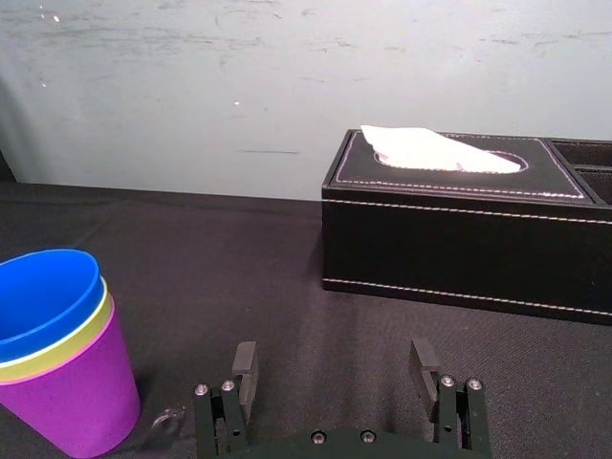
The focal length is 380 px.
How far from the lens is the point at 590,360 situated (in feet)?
0.809

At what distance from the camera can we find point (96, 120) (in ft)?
2.443

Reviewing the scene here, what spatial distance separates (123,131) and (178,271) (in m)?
0.531

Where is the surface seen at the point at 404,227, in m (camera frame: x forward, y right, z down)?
(0.262, 0.065, -0.006)

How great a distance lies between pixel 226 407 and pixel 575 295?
24.8cm

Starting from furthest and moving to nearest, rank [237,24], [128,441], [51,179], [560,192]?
[51,179] → [237,24] → [560,192] → [128,441]

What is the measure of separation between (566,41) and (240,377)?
0.611 meters

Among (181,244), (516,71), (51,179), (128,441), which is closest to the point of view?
(128,441)

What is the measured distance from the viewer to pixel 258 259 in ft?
1.152

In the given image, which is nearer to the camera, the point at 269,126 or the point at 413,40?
the point at 413,40

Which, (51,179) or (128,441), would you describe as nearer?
(128,441)

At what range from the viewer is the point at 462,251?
26.1cm

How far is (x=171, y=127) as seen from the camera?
0.716 metres

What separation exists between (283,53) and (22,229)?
1.436 feet

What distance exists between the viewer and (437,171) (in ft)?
0.894

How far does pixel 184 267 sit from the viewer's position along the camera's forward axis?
345 mm

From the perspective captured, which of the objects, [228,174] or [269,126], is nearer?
[269,126]

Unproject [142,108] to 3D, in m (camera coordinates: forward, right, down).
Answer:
(0.708, -0.317, -0.241)

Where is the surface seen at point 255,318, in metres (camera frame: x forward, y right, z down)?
(0.289, -0.041, 0.064)

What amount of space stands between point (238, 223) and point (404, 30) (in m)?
0.383

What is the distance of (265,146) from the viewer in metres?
0.695

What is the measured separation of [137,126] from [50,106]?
19.3 centimetres

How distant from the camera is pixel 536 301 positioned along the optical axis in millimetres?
271
